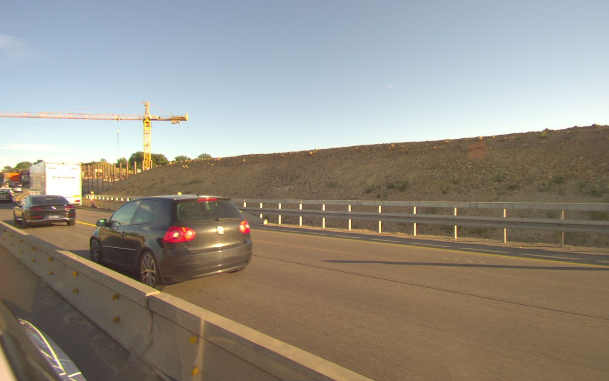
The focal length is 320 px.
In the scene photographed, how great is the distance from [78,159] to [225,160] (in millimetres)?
13549

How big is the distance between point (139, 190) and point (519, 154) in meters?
37.5

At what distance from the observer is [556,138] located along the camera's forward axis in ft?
52.1

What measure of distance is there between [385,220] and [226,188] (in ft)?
61.7

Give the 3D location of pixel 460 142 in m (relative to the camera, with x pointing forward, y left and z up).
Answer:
(19.73, -10.04, 2.87)

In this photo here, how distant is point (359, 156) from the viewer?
23303 millimetres

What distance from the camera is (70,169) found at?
26.4 meters

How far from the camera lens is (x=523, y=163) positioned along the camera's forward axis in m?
15.3

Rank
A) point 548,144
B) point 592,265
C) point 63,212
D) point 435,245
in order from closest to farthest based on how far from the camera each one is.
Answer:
point 592,265 → point 435,245 → point 63,212 → point 548,144

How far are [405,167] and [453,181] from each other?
12.0ft

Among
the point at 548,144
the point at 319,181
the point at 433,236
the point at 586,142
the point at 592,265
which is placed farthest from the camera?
the point at 319,181

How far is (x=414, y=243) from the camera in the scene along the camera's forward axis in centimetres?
914

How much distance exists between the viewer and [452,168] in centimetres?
1730

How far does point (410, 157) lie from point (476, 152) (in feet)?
12.5

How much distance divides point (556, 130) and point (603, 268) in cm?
1451

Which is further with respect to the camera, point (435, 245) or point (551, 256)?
point (435, 245)

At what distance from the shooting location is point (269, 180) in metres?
25.9

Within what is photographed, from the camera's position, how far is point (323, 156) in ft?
83.9

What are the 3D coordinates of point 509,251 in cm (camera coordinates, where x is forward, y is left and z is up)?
(749, -497, -144)

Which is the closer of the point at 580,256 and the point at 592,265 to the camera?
the point at 592,265

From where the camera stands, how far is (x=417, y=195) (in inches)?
636

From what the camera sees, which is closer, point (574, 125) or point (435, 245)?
point (435, 245)

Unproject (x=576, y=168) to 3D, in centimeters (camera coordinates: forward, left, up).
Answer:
(1369, -1198, 89)
